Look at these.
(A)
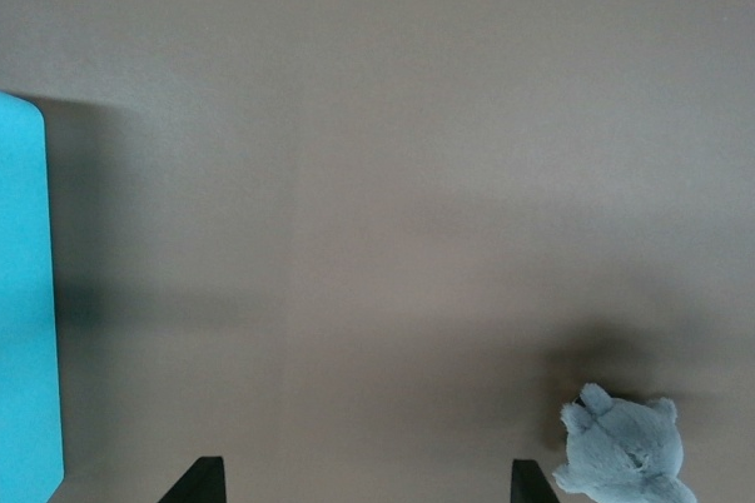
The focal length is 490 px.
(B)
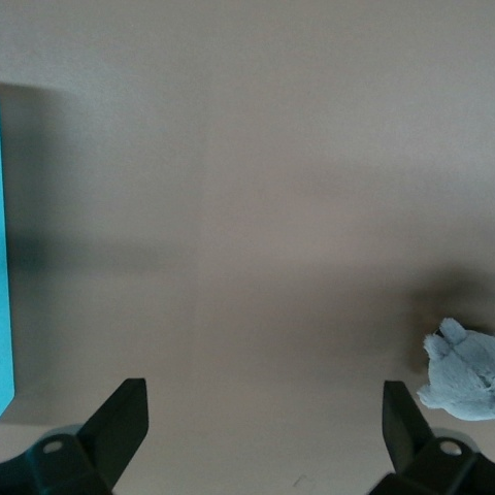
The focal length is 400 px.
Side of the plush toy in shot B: right.
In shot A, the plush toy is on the right.
